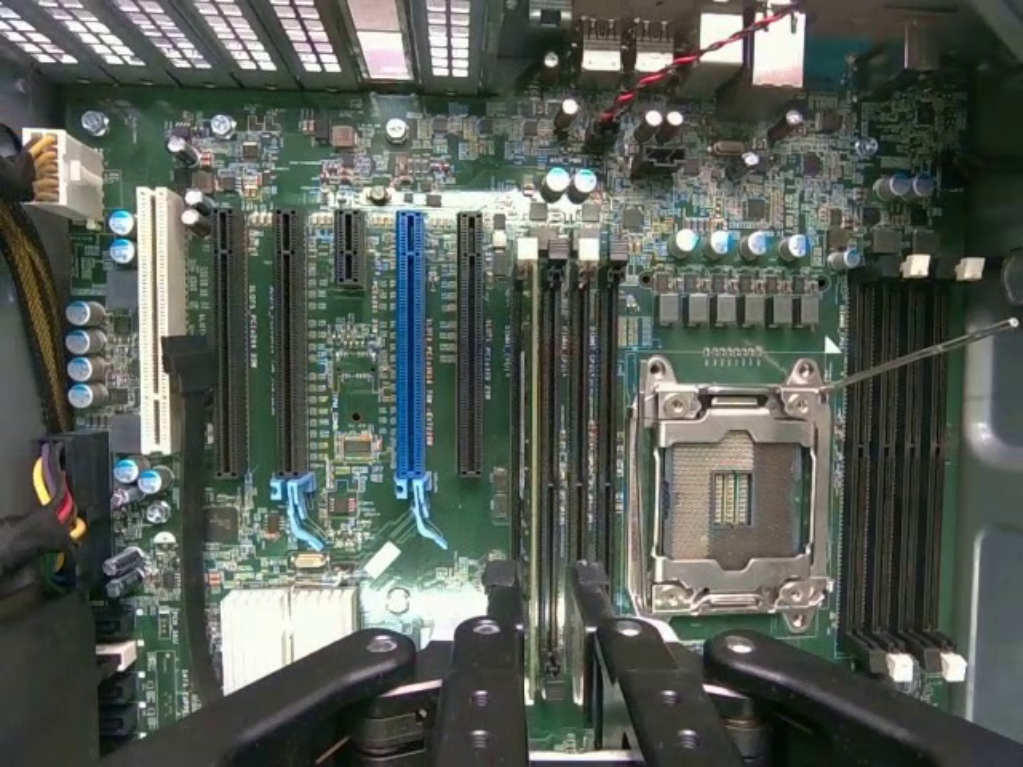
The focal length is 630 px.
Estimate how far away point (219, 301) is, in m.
0.207
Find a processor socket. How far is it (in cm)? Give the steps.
Pixel: (726, 494)
Edge pixels: (730, 613), (734, 387)
Apparent span = √((734 - 730)² + (613 - 387)²) = 226 px
Physical span ≈ 8.2 cm
Distance = focal length × physical span / apparent span = 630 × 8.2 / 226 = 22.9 cm
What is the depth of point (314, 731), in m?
0.083
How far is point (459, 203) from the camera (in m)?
0.220
